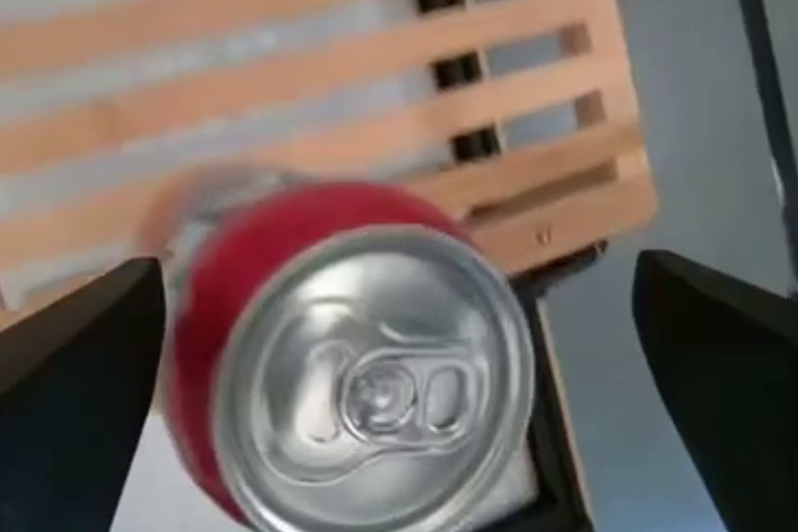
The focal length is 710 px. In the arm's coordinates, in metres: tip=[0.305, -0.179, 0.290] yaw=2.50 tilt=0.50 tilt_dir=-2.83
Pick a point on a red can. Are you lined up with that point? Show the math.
Red can: at (348, 362)
Spot straight below the gripper: (389, 298)
Error right in the picture: about -0.007 m
Error up in the picture: about -0.009 m
Picture right, in the arm's axes = (cos(yaw), sin(yaw)) = (cos(2.50), sin(2.50)) = (-0.801, 0.598)
Picture up, in the arm's axes = (-sin(yaw), cos(yaw)) = (-0.598, -0.801)
Move = error right * picture right + error up * picture up = -0.007 * (-0.801, 0.598) + (-0.009) * (-0.598, -0.801) = (0.011, 0.003) m
Goal = tip + move = (0.305, -0.179) + (0.011, 0.003) = (0.316, -0.176) m
Distance to move = sqrt(0.011^2 + 0.003^2) = 0.011 m
Lined up (within 0.02 m)? 0.011 < 0.02, so yes
